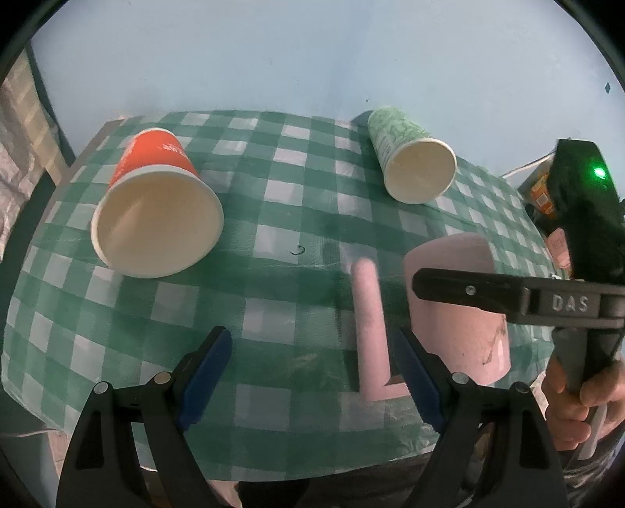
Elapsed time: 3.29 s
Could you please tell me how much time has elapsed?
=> 3.29 s
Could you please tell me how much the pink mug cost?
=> I can't tell from the photo.
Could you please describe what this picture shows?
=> A gripper is held over a table with a green and white checked cloth, on which two paper cups and a pink mug are lying on their sides.
Does the green paper cup at (410, 160) lie beyond 16 centimeters of the camera? (Y/N)
=> Y
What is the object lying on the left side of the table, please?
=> An orange paper cup.
Distance from the orange paper cup at (156, 222) to the green paper cup at (410, 160) (cm)?
=> 25.5 centimeters
